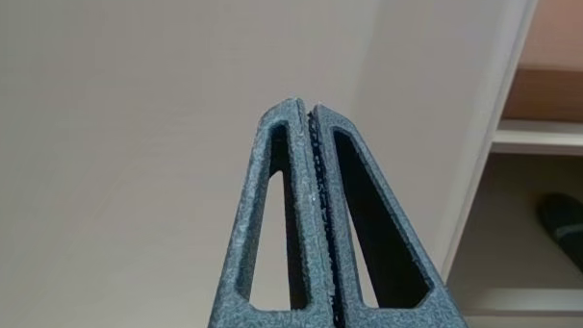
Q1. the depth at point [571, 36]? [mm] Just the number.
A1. 966

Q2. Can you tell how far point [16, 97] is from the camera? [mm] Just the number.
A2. 565

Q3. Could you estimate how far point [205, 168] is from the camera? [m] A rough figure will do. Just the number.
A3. 0.61

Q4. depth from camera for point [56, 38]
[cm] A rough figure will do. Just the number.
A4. 53

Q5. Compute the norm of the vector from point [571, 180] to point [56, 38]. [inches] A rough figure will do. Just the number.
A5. 46

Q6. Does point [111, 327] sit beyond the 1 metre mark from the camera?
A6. No

